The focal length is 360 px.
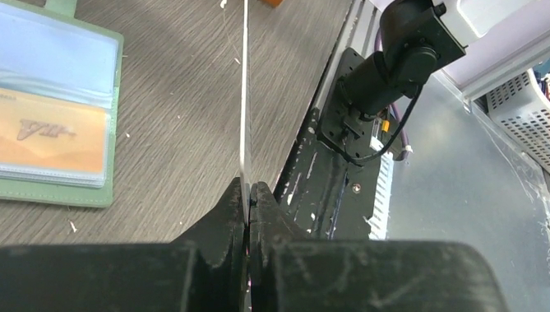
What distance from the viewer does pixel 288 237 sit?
3.34 inches

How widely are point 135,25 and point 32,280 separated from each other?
0.332 m

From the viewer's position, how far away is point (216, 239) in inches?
3.31

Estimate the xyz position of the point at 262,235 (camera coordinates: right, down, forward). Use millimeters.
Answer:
(-3, 19, 86)

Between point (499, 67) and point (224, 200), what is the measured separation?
0.726m

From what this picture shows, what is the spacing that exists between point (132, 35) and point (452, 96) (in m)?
0.602

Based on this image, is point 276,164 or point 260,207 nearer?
point 260,207

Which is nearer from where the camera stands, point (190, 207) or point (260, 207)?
point (260, 207)

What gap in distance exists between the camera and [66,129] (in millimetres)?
227

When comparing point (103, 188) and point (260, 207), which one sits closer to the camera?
point (260, 207)

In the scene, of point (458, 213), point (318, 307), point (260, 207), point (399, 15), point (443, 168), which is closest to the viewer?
point (318, 307)

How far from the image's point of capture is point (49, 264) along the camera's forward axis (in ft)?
0.105

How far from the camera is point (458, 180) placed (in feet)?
1.790

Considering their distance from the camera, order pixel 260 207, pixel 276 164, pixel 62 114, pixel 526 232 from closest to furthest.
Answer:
pixel 260 207
pixel 62 114
pixel 276 164
pixel 526 232

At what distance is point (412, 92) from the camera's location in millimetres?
391

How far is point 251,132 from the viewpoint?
0.342 metres

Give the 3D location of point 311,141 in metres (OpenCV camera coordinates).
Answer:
(0.039, -0.016, 0.388)

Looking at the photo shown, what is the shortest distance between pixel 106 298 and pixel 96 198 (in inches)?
8.63

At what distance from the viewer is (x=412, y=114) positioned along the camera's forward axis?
561 mm

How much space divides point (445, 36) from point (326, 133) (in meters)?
0.147

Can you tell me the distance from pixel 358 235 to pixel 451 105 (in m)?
0.428

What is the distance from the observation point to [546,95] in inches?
28.65

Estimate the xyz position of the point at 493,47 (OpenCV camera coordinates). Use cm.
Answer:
(39.5, -19.7, 65.7)
